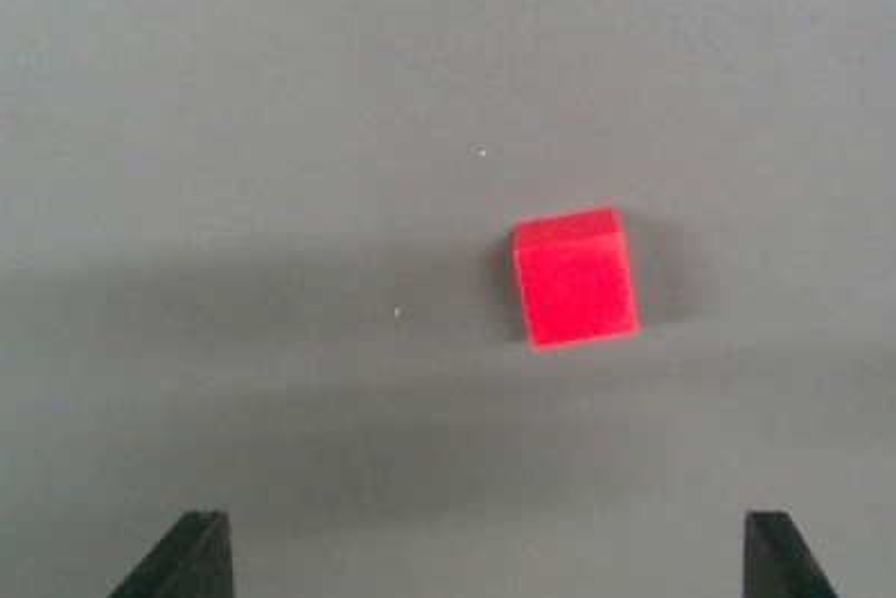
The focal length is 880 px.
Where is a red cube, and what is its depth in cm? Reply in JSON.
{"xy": [574, 276], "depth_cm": 28.9}
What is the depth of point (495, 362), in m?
0.33
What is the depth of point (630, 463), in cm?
34.1
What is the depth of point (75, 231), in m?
0.32
